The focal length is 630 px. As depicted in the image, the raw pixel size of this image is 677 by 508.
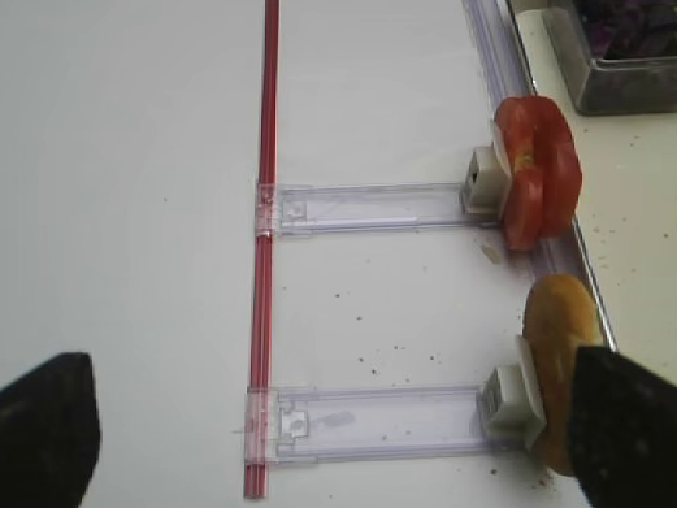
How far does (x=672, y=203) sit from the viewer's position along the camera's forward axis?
14.34 inches

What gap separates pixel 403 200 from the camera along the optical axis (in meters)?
0.367

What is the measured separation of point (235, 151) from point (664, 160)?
0.253 metres

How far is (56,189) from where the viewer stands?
37.0 cm

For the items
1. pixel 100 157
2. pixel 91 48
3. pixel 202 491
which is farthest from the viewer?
pixel 91 48

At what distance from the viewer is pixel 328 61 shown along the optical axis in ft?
1.380

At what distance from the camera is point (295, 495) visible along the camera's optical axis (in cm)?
29.0

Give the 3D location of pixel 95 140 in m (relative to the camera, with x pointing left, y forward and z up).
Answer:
(0.148, 0.387, 0.069)

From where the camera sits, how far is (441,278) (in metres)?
0.342

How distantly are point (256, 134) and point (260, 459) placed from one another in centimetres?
19.4

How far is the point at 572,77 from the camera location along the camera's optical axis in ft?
1.294

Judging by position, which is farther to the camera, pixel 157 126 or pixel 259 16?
pixel 259 16

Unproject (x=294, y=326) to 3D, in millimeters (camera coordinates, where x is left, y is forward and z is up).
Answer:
(23, 330, -38)

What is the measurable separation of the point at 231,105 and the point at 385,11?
0.133 m

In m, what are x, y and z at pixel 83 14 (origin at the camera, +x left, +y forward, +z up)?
(0.177, 0.441, 0.166)

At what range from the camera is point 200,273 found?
34.3 cm

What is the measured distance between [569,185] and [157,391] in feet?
0.726

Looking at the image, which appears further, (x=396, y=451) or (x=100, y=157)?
(x=100, y=157)

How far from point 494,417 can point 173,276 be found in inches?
7.02

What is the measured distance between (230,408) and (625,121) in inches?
11.39

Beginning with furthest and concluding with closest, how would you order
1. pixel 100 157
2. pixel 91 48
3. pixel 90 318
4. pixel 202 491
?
pixel 91 48, pixel 100 157, pixel 90 318, pixel 202 491

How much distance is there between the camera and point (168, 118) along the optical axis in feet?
1.294

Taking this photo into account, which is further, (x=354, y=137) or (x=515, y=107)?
(x=354, y=137)
